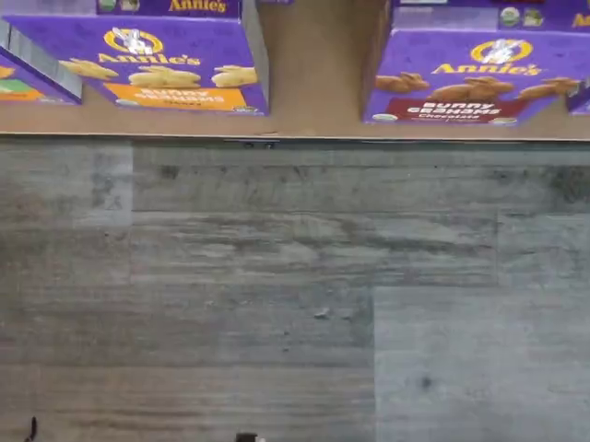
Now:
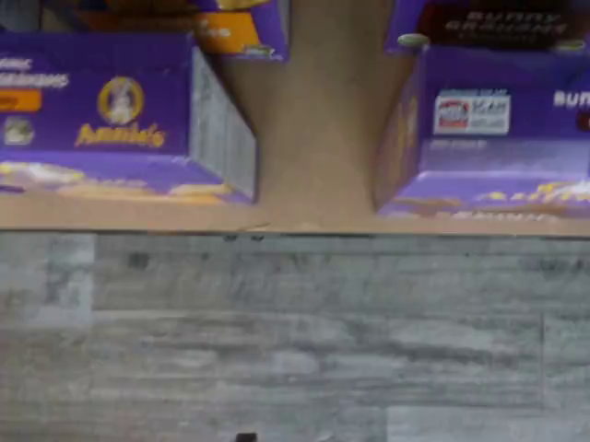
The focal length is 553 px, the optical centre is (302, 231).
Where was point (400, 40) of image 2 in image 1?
out of view
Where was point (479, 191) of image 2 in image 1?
[434, 58]
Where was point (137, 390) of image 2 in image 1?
[169, 277]
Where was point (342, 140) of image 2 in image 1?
[337, 64]
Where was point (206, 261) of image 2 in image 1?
[224, 174]
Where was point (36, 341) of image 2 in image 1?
[85, 237]
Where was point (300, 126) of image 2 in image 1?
[304, 53]
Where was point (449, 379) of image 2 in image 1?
[422, 265]
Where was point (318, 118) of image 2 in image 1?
[318, 46]
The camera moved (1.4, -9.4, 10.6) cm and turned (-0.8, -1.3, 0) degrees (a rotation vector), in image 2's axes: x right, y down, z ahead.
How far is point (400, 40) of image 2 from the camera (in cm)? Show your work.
Same point in image 1: out of view, so can't triangulate
Depth ≈ 37.2 cm
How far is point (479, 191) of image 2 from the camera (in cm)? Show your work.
Same point in image 1: (434, 58)
Lens distortion: small
With the camera's turn undone = (434, 58) rotated by (0.8, 1.3, 0) degrees = (448, 48)
Shift in y = 48 - 191 = -143 px
Pixels from centre = 48 - 231 = -183 px
Depth = (focal length · move down - pixels from centre · move ahead) / shift = (553 · (-9.4) - (-183) · 10.6) / (-143) = (-5198.2 - (-1939.8)) / (-143) = -3258.4 / (-143) = 22.8 cm
